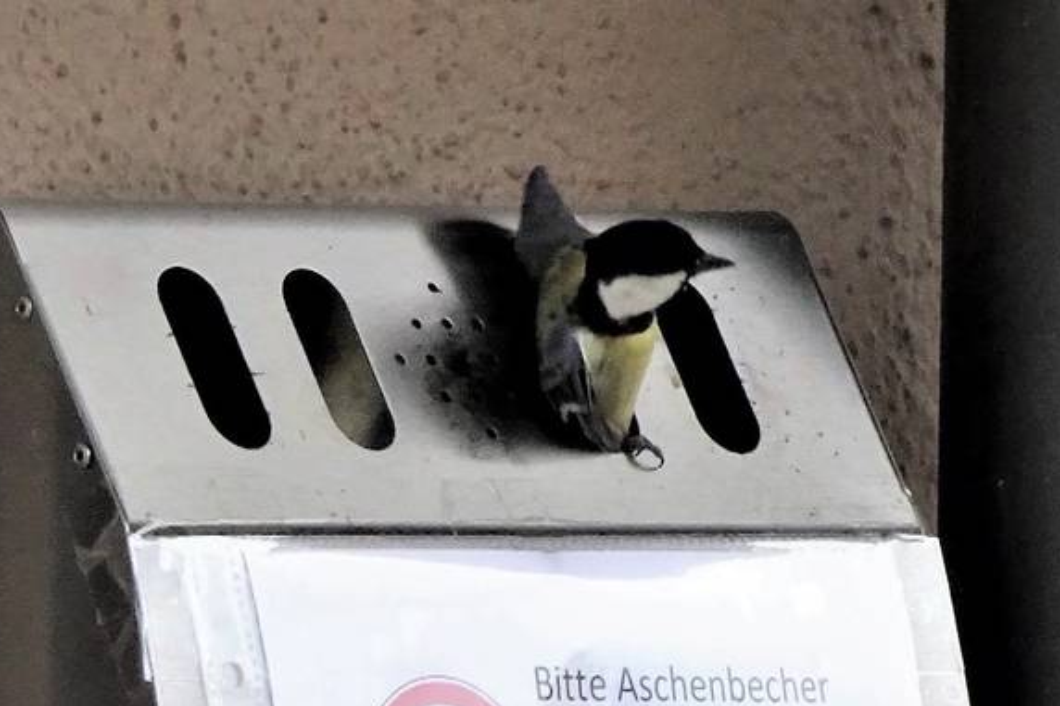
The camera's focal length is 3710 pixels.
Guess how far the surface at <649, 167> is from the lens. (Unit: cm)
100.8 cm
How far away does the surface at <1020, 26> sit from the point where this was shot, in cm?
96.2 cm
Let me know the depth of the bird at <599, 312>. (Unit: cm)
91.5 cm
